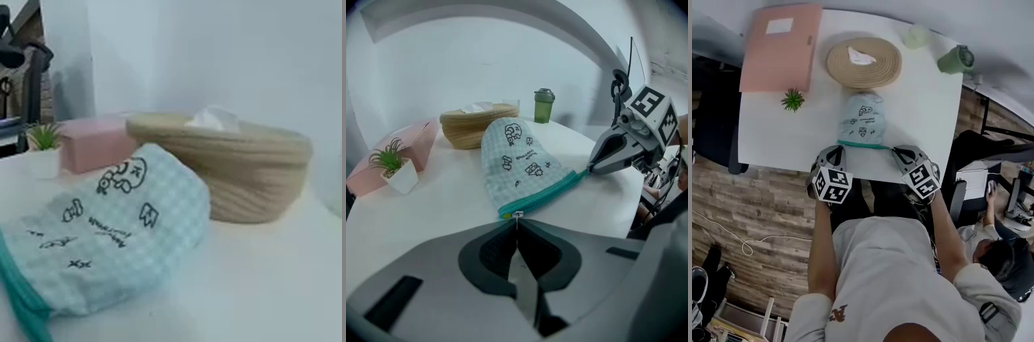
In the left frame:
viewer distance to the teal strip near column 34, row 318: 0.107 m
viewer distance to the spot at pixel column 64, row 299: 0.123 m
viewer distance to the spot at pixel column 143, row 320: 0.131 m
